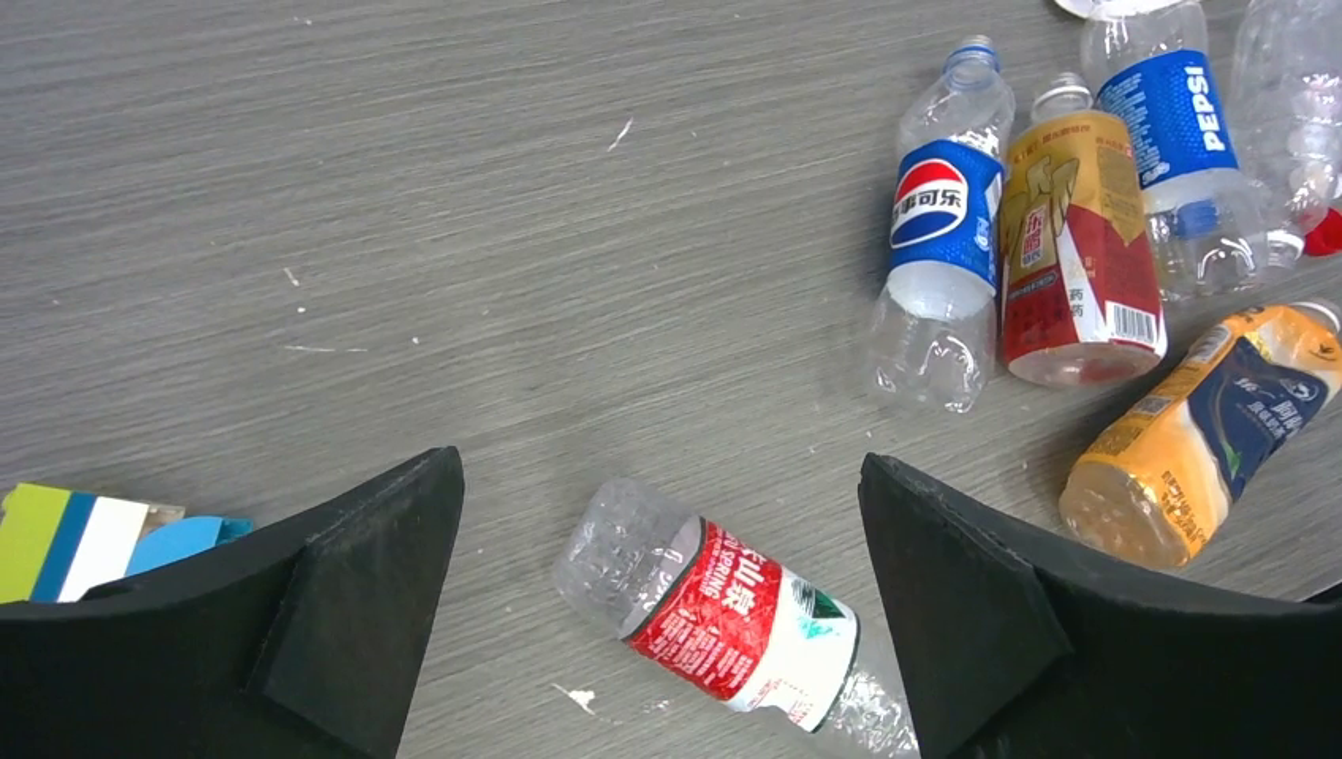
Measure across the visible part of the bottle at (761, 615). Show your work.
True size ~ 6.1 cm
Endpoints: (713, 697), (788, 571)
Size in the image = sqrt((788 - 713)**2 + (697 - 571)**2) = 147 px
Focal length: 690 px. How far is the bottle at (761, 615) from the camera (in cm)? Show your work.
Distance = focal length * true size / size in the image = 690 * 6.1 / 147 = 28.6 cm
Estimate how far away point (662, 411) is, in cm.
35.3
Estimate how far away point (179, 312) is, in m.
0.32
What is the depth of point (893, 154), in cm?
41.3
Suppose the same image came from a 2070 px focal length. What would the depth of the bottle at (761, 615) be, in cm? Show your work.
Distance = focal length * true size / size in the image = 2070 * 6.1 / 147 = 85.9 cm
